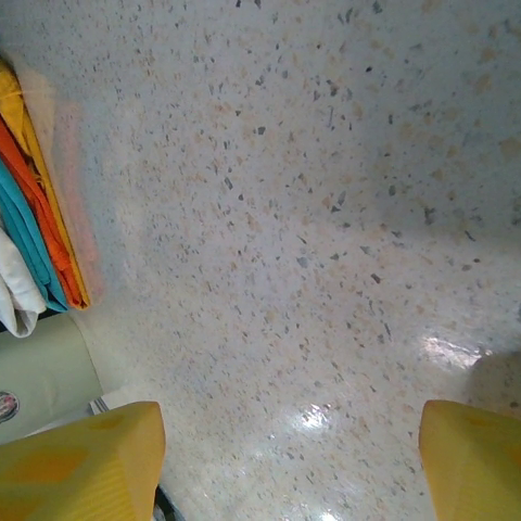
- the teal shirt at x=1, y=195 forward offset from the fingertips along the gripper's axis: 28.8 centimeters.
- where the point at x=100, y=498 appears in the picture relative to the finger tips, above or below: Below.
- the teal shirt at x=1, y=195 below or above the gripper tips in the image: Above.
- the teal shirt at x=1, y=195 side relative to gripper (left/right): Left.
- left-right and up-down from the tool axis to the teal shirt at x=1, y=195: Left: 25.1 centimeters, down: 3.7 centimeters.
